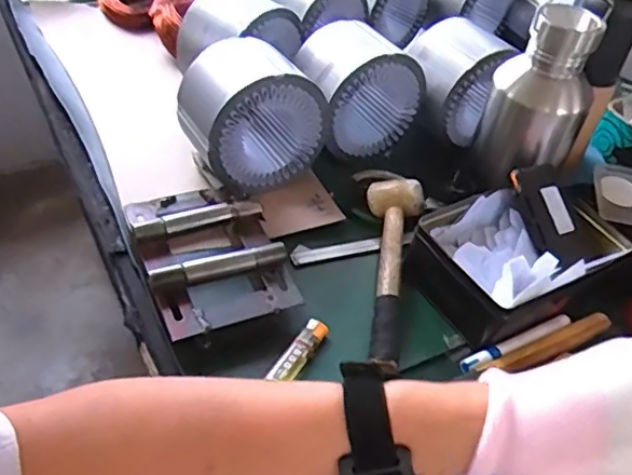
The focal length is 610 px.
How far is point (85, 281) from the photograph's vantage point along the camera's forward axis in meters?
1.60

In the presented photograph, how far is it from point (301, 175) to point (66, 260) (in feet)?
3.45

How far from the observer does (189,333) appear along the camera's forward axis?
1.844 ft

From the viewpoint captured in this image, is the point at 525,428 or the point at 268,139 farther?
the point at 268,139

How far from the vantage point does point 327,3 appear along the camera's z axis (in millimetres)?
922

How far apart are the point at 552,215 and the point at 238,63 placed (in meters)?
0.42

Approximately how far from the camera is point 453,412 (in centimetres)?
28.7

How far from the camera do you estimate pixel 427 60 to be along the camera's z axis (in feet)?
2.70

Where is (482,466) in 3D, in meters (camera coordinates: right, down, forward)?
(0.077, 0.106, 0.282)

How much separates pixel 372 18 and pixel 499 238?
48.8 centimetres

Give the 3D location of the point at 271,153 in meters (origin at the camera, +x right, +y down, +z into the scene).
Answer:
(-0.054, -0.101, 0.738)

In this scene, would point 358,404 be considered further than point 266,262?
No

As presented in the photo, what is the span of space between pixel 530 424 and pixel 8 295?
1552 mm

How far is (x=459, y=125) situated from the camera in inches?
33.08

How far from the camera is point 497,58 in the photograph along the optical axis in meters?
0.79

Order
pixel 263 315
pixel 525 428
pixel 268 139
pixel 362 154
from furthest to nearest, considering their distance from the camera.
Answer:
pixel 362 154 > pixel 268 139 > pixel 263 315 > pixel 525 428

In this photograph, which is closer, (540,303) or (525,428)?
(525,428)

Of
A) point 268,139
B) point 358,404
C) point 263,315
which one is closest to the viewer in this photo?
point 358,404

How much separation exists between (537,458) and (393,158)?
62.8 cm

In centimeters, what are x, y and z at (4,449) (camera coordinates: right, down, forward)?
(-14.1, 9.6, 27.8)

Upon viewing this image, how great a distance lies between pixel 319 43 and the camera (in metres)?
0.79

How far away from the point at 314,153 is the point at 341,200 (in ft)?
0.35

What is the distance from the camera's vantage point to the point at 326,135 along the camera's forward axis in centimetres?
75.8
